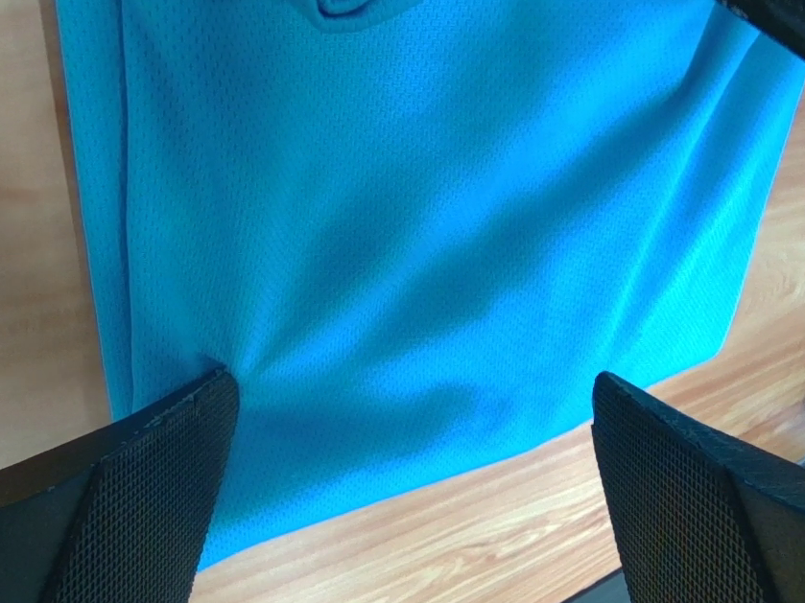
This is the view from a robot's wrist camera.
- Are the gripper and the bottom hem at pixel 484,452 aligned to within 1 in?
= No
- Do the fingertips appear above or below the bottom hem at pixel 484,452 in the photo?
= Above
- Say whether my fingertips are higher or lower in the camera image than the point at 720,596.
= Higher
